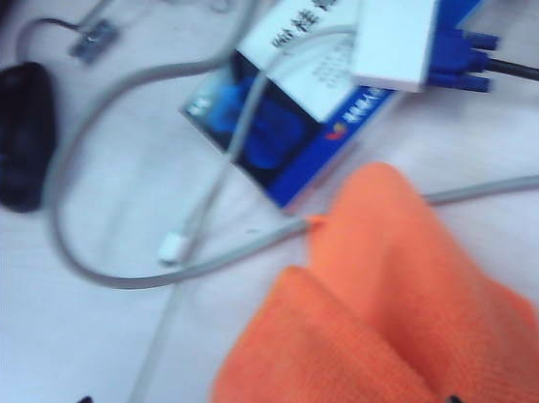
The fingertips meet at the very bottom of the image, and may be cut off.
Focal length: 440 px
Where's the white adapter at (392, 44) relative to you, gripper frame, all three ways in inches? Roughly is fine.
right by 2 / up by 2 / forward by 8

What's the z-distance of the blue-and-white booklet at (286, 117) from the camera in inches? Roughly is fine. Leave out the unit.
10

